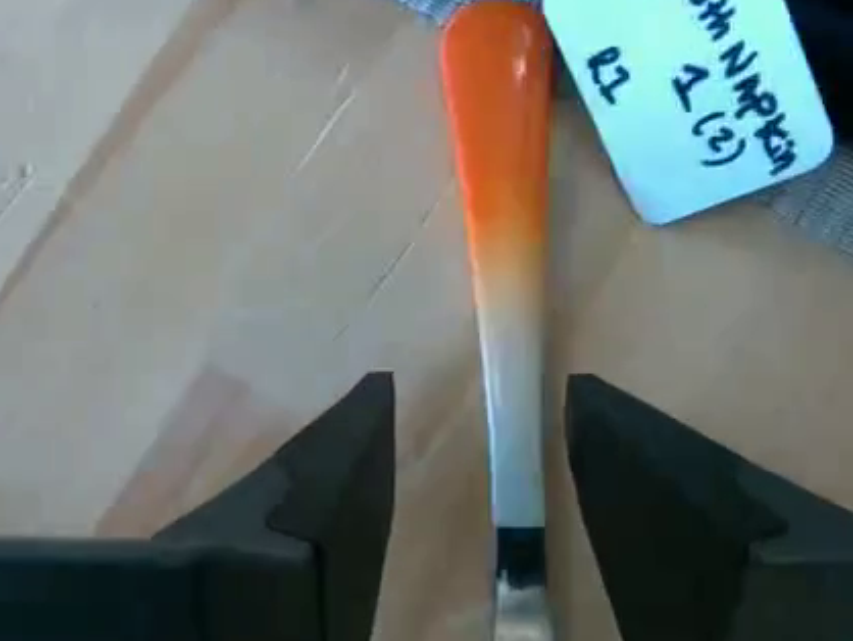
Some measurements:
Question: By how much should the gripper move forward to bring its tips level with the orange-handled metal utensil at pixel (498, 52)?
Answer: 3.6 cm ahead.

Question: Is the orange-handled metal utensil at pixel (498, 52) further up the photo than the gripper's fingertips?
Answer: Yes.

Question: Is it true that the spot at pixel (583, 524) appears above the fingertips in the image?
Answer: No.

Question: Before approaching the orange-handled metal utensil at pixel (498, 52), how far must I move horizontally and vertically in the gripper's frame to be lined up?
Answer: Shift 0.5 cm right and 5.5 cm up.

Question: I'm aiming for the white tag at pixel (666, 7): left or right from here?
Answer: I'd say right.

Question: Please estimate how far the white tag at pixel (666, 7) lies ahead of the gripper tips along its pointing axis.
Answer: Around 2.5 cm forward.

